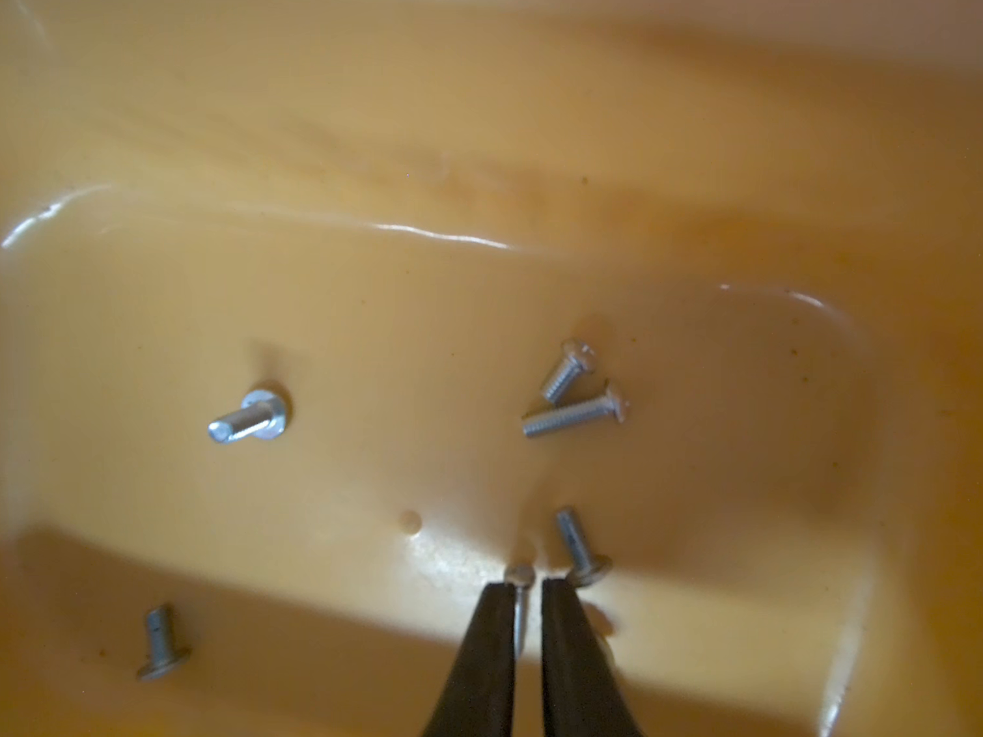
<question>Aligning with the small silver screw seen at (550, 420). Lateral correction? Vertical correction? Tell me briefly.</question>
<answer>About 0.6 cm right and 3.4 cm up.</answer>
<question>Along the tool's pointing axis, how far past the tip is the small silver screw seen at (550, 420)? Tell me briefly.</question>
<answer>Roughly 2.0 cm.</answer>
